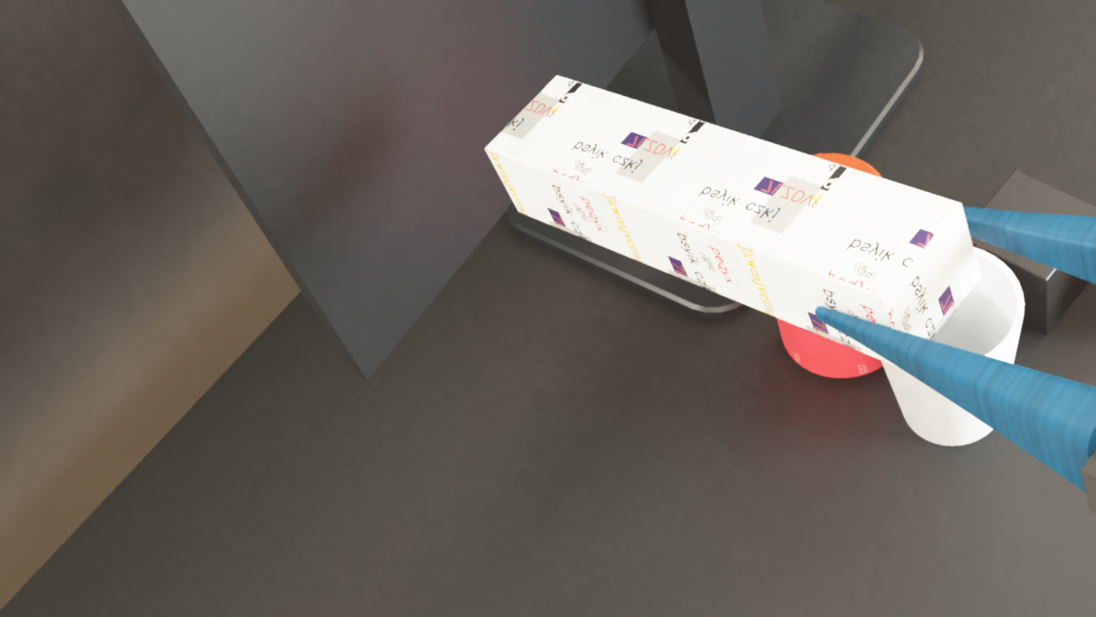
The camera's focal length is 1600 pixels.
Q: How wide should I open the fingers to get around the box at <737, 212>?
A: 55 millimetres.
